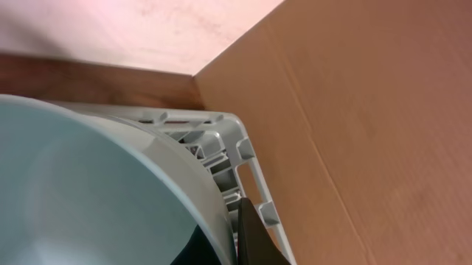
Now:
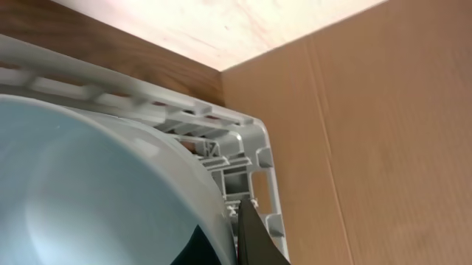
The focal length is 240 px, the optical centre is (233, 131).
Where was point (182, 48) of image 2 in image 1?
[144, 62]
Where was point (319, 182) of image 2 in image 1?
[308, 161]
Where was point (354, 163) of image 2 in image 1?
[336, 134]
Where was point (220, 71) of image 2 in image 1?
[193, 75]
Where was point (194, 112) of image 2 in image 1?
[153, 121]
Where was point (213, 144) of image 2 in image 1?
[196, 147]
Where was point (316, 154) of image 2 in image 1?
[298, 134]
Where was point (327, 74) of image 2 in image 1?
[290, 52]
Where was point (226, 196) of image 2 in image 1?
[218, 195]
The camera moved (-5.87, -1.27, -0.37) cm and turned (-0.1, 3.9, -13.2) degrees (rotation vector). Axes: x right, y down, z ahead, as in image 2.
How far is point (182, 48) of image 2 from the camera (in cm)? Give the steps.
In image 1: (144, 62)
Lens distortion: small
Without the rotation = (144, 62) rotated by (0.1, -3.9, 13.2) degrees = (144, 39)
Shift in x = 144 - 182 = -38 px
Pixels from centre = 144 - 233 = -89 px
Depth = (focal length × move right - pixels from centre × move ahead) / shift = (240 × (-5.87) - (-89) × (-0.37)) / (-38) = (-1408.8 - 32.93) / (-38) = -1441.73 / (-38) = 37.9 cm
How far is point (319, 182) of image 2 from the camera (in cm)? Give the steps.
In image 1: (308, 161)
Lens distortion: small
Without the rotation = (308, 161) rotated by (0.1, -3.9, 13.2) degrees = (282, 174)
Shift in x = 282 - 319 = -37 px
Pixels from centre = 282 - 233 = 49 px
Depth = (focal length × move right - pixels from centre × move ahead) / shift = (240 × (-5.87) - 49 × (-0.37)) / (-37) = (-1408.8 - (-18.13)) / (-37) = -1390.67 / (-37) = 37.6 cm
